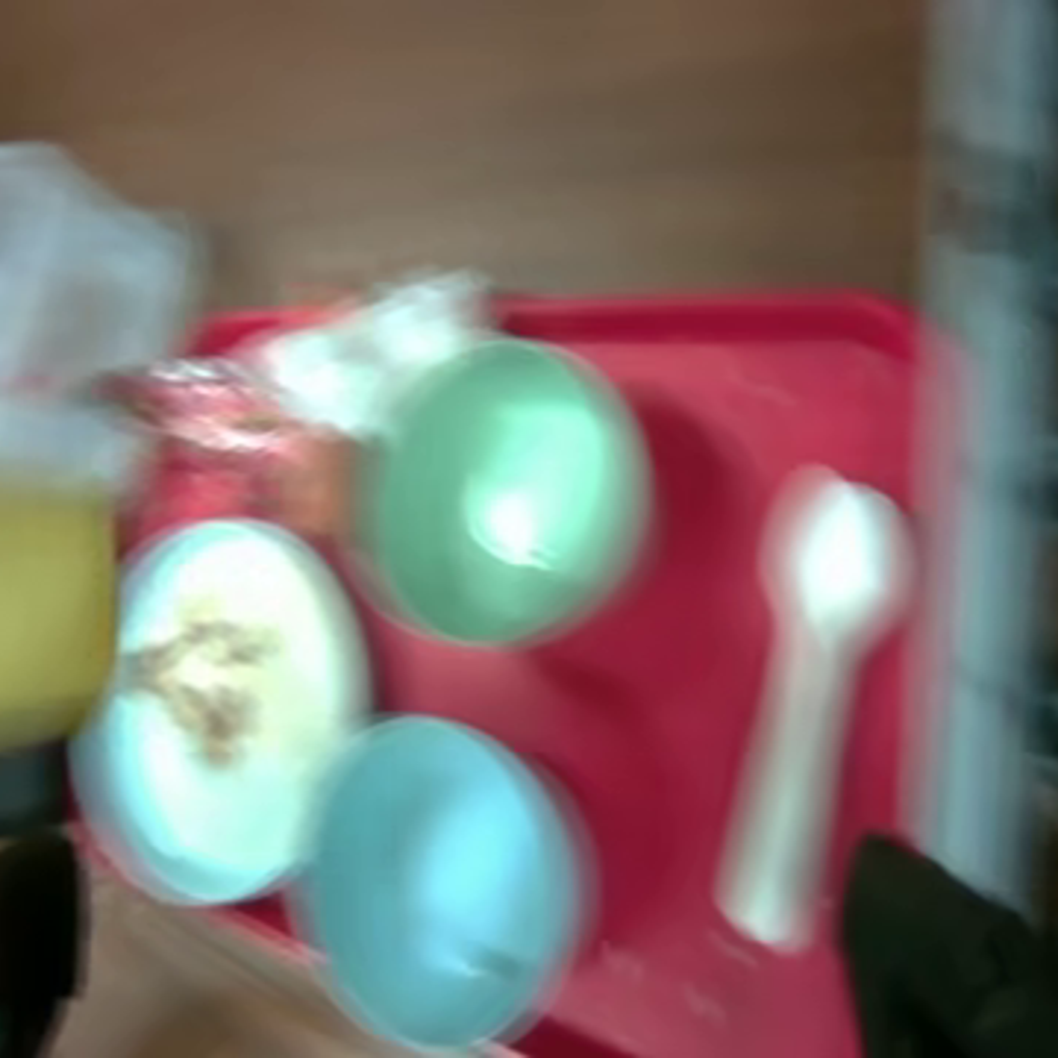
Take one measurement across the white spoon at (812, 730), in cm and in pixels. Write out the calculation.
True size: about 15.9 cm
Opposite edges: (785, 947), (845, 481)
Size in pixels = sqrt((845 - 785)^2 + (947 - 481)^2) = 470 px
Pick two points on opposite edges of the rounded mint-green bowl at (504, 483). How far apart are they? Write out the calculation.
True size: about 11.6 cm
Opposite edges: (438, 366), (567, 623)
Size in pixels = sqrt((567 - 438)^2 + (623 - 366)^2) = 288 px
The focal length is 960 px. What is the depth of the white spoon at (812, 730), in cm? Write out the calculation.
Distance = focal length * true size / size in pixels = 960 * 15.9 / 470 = 32.5 cm
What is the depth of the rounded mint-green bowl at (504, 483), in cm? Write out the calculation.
Distance = focal length * true size / size in pixels = 960 * 11.6 / 288 = 38.7 cm
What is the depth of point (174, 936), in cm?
48.6
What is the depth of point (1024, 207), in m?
0.235
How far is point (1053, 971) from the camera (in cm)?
6.5
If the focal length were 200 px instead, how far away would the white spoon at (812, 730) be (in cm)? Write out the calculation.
Distance = focal length * true size / size in pixels = 200 * 15.9 / 470 = 6.8 cm
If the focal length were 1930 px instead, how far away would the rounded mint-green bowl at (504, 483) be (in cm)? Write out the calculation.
Distance = focal length * true size / size in pixels = 1930 * 11.6 / 288 = 77.7 cm
